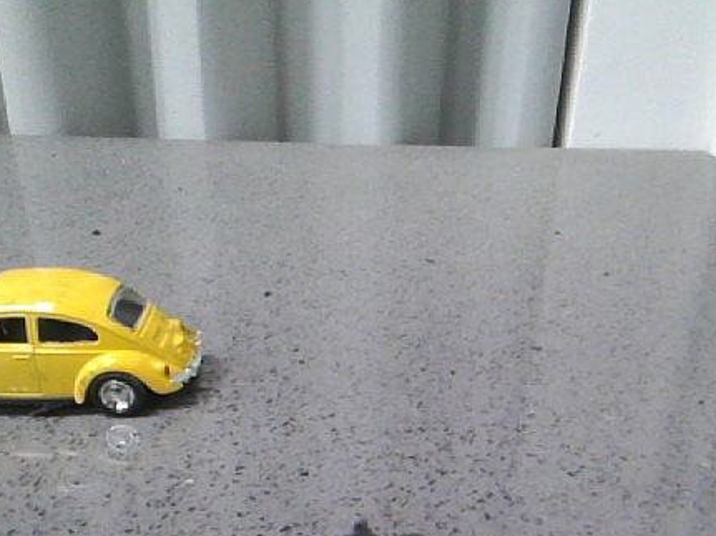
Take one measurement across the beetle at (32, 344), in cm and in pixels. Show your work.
Actual size ~ 4.8 cm
Edges: (32, 400), (33, 267)
Apparent size = sqrt((33 - 32)**2 + (400 - 267)**2) = 133 px
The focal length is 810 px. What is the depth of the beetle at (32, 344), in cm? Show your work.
Distance from the camera = focal length * actual size / apparent size = 810 * 4.8 / 133 = 29.2 cm
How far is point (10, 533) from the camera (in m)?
0.227
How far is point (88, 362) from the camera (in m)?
0.275
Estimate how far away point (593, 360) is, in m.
0.329
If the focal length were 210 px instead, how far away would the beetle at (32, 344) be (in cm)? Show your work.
Distance from the camera = focal length * actual size / apparent size = 210 * 4.8 / 133 = 7.6 cm
